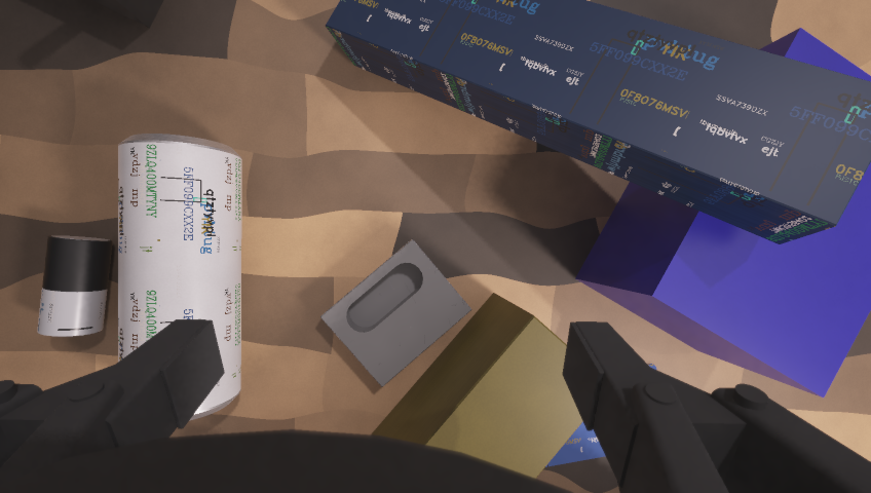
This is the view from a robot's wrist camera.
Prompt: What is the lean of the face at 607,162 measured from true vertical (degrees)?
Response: 0

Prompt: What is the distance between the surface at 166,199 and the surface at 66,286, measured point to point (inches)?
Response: 3

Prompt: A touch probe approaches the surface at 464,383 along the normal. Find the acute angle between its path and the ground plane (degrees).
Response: 0

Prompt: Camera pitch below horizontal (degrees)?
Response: 85

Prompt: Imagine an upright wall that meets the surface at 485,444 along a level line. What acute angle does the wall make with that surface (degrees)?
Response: 90

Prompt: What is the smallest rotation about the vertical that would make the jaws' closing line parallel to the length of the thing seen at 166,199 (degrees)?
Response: 90

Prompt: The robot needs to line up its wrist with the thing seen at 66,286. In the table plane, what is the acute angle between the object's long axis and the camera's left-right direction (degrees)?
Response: 83

